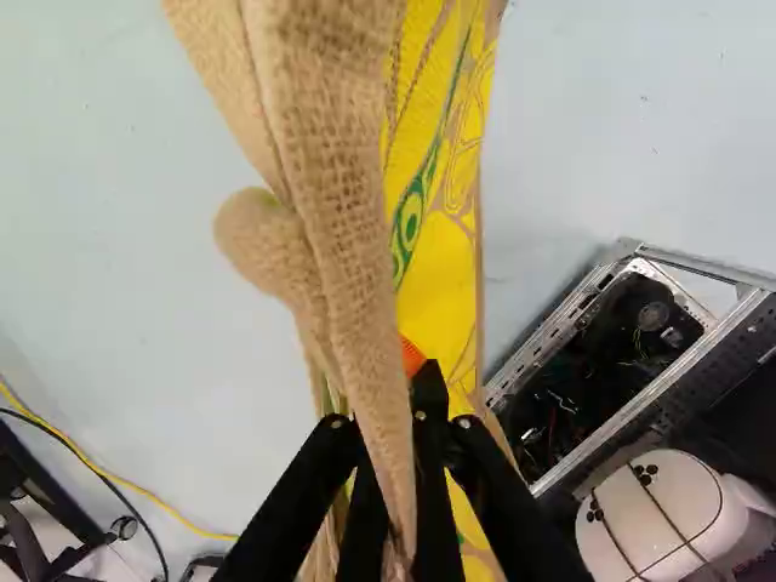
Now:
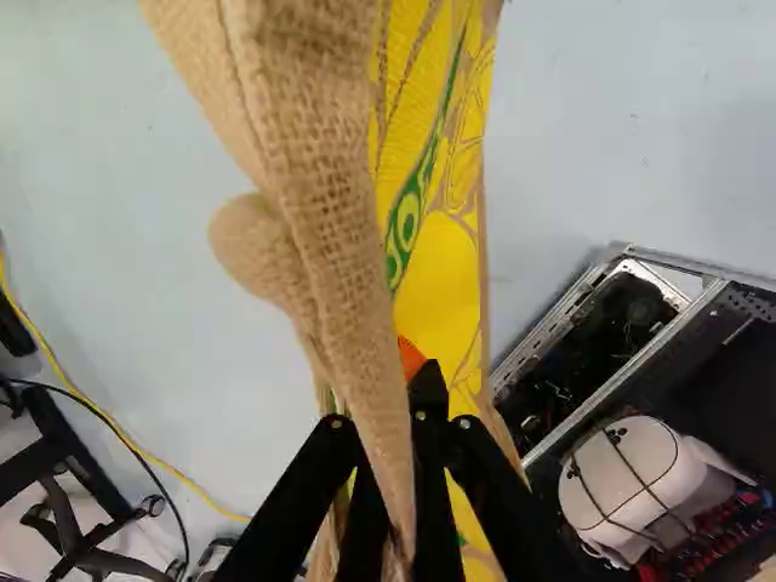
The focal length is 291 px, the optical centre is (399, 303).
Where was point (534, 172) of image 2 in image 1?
[535, 161]
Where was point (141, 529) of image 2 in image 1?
[115, 552]
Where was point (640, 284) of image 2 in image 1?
[651, 286]
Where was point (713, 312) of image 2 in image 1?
[751, 327]
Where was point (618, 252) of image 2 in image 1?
[629, 251]
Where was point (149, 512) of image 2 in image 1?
[120, 535]
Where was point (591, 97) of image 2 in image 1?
[599, 75]
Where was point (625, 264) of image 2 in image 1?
[634, 264]
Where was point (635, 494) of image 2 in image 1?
[674, 549]
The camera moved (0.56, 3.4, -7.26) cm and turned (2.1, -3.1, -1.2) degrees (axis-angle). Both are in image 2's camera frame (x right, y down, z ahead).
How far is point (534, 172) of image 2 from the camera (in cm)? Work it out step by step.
Match in image 1: (535, 161)
Lens distortion: small
Corrected for the turn = (535, 161) rotated by (-2.1, 3.1, 1.2) degrees = (555, 173)
Shift in x = 555 - 534 = 21 px
Pixels from centre = 555 - 399 = 156 px
Depth = (focal length * move right - pixels from centre * move ahead) / shift = (291 * 0.56 - 156 * (-7.26)) / 21 = (162.96 - (-1132.56)) / 21 = 1295.52 / 21 = 61.7 cm
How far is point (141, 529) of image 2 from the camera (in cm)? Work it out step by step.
Match in image 1: (115, 552)
Lens distortion: too large to triangulate
Depth ≈ 110.7 cm
